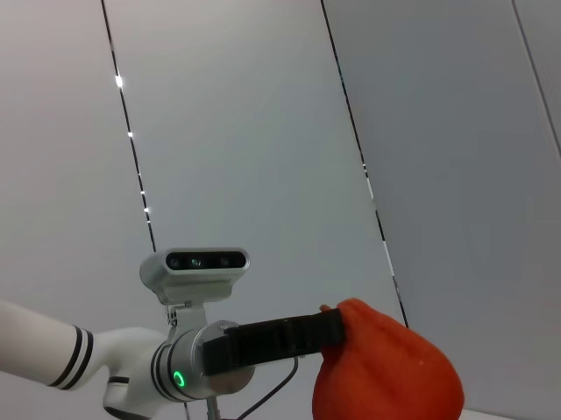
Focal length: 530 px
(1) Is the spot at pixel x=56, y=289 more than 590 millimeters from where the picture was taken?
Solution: yes
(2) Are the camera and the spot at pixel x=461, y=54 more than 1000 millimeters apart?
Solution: no
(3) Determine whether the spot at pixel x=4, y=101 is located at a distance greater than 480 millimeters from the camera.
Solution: yes
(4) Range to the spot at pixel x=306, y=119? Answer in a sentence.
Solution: That's 1004 millimeters.
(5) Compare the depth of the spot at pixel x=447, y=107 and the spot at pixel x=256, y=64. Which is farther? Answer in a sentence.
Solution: The spot at pixel x=256, y=64, it's more distant.
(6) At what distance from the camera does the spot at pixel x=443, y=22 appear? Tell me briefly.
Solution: 765 millimeters.
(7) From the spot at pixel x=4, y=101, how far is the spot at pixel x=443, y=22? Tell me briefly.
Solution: Around 686 millimeters.
